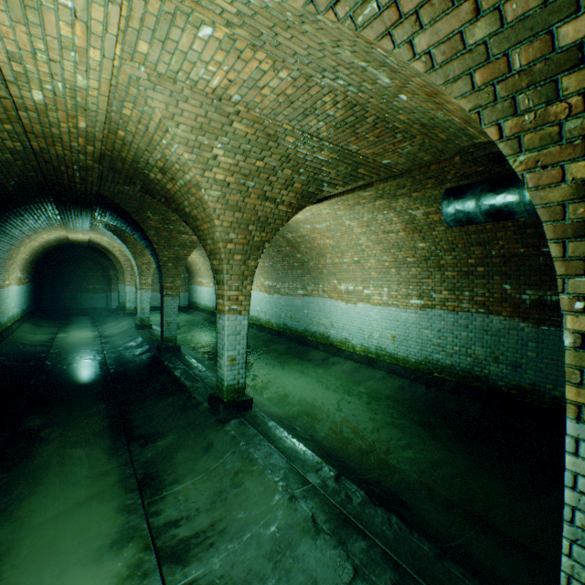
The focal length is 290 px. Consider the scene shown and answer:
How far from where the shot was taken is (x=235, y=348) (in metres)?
5.39

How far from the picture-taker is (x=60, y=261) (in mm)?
19656

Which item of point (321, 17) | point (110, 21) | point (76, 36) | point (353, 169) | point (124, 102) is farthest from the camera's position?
point (353, 169)

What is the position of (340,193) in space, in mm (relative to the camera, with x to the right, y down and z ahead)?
(1011, -2089, 6160)

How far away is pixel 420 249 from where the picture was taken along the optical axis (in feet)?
23.6

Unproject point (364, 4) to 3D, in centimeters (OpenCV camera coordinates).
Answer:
(38, -151, 153)

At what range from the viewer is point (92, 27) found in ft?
6.98

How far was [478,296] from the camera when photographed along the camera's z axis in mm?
6414

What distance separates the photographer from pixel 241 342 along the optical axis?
17.9ft

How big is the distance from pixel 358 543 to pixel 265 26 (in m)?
4.43

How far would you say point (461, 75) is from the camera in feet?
4.91

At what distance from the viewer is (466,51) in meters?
1.43

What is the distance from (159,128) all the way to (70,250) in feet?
68.5

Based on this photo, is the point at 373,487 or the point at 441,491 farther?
the point at 441,491

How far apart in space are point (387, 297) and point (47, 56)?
788cm

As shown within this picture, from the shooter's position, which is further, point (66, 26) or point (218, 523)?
point (218, 523)

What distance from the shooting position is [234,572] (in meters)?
2.77

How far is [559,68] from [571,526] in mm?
2228

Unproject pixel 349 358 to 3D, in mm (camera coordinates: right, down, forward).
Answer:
(1843, 2138, 9438)

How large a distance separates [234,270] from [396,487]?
4108 millimetres

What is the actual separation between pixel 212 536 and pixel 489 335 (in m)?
6.21

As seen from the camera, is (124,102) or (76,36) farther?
(124,102)

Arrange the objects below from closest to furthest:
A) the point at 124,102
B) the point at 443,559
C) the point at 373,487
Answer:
the point at 443,559, the point at 124,102, the point at 373,487
